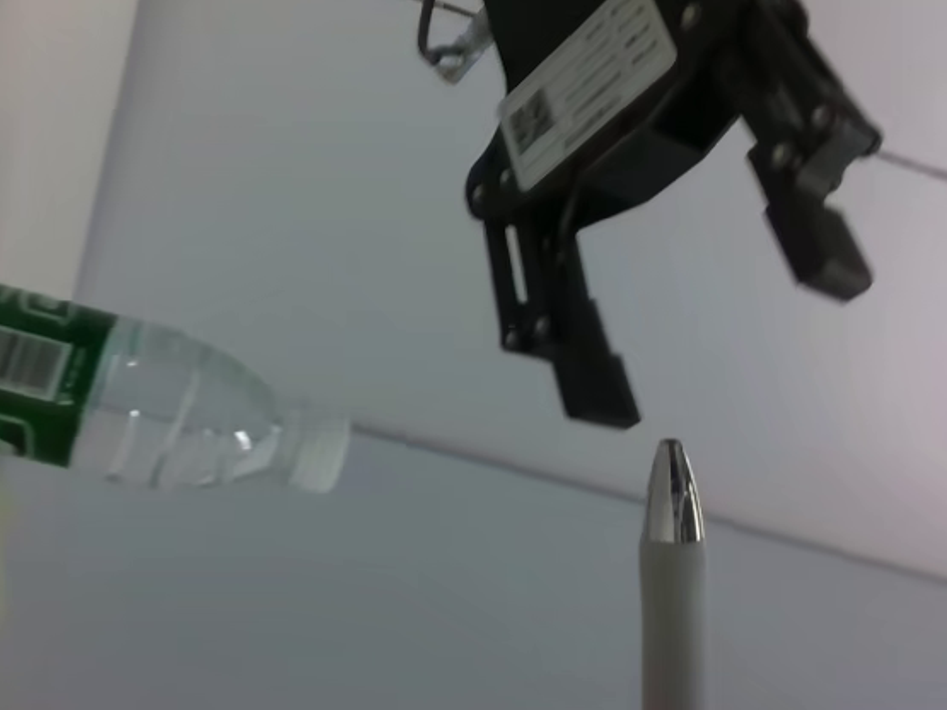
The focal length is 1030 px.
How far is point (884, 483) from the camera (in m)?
0.934
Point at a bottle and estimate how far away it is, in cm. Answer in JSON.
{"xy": [5, 369], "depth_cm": 35.6}
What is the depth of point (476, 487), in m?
0.875
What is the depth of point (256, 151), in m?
0.809
